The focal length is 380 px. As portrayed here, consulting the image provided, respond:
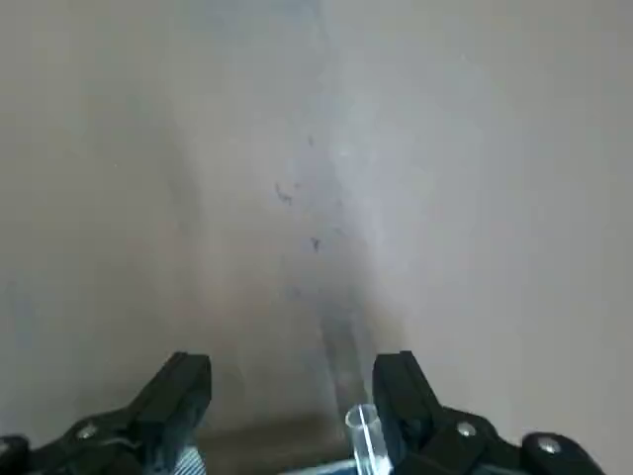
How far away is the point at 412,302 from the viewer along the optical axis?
23.2 centimetres

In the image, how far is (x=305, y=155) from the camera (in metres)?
0.234

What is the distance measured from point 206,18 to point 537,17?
0.204m

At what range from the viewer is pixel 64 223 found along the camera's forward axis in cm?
23.8

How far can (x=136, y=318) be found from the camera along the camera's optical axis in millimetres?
236

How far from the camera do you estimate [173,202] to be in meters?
0.236

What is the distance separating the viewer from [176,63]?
0.237m

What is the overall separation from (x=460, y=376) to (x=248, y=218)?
161 millimetres

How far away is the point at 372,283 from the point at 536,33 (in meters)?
0.183

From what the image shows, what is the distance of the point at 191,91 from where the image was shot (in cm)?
23.6

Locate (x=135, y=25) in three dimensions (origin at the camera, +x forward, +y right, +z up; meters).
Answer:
(0.238, -0.115, 0.136)

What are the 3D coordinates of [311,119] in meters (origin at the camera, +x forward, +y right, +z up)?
(0.234, -0.005, 0.075)

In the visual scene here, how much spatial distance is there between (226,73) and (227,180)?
0.067 meters

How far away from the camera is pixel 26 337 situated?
0.238 metres

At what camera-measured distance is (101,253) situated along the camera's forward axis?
0.237m

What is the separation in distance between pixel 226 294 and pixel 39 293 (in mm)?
119

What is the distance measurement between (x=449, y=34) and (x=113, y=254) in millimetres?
248

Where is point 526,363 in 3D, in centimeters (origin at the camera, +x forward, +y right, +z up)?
(23.0, 12.5, -7.4)
